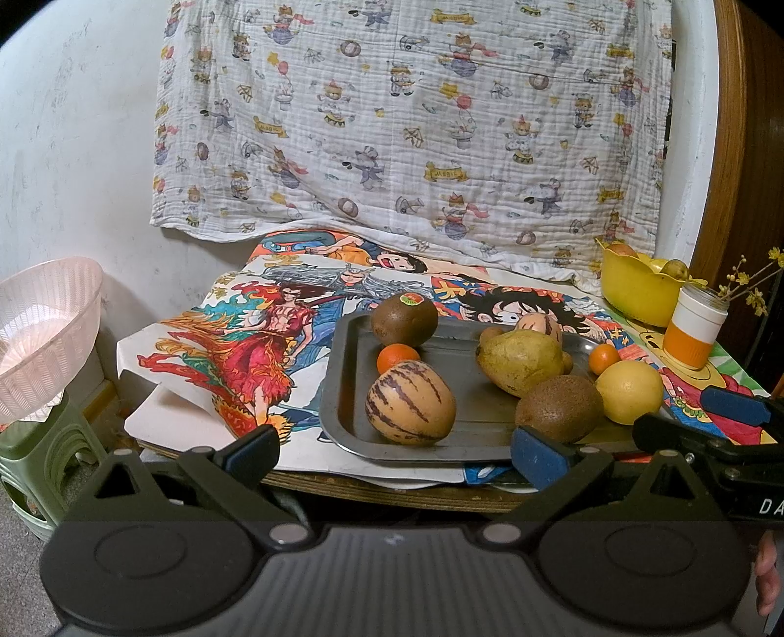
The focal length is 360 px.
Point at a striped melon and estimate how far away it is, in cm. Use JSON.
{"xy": [410, 403], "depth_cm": 19.6}
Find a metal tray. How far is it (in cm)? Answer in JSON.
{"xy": [343, 392], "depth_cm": 24.7}
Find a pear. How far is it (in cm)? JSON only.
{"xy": [521, 361], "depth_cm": 26.5}
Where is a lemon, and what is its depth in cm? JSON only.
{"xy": [628, 391], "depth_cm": 24.1}
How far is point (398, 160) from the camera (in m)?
0.534
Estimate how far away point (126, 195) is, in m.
0.595
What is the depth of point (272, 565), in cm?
4.8
